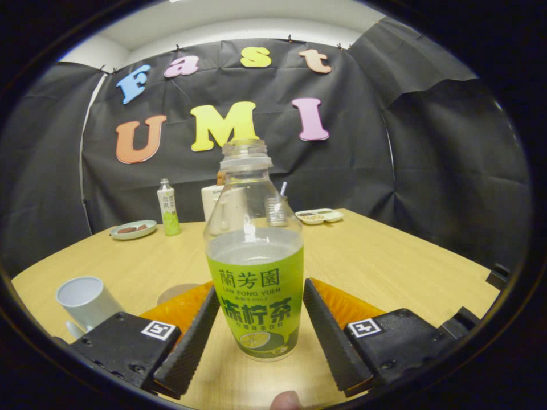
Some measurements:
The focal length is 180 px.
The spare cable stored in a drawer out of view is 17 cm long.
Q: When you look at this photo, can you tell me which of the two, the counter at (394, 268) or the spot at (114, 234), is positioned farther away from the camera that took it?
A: The spot at (114, 234)
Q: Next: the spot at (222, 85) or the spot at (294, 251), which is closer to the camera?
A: The spot at (294, 251)
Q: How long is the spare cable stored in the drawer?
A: 17 cm long
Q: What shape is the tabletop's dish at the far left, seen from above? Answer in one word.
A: Round
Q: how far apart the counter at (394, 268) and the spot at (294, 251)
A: 26.0 centimeters
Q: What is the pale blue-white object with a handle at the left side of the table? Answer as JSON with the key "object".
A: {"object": "mug"}
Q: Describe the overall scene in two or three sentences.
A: A gripper with black and orange fingers reaches over a light wooden table towards a clear bottle with a green label. Other items such as a pale mug, a second bottle and some dishes are spread around the table. Black cloth hangs behind it, decorated with large colourful letters.
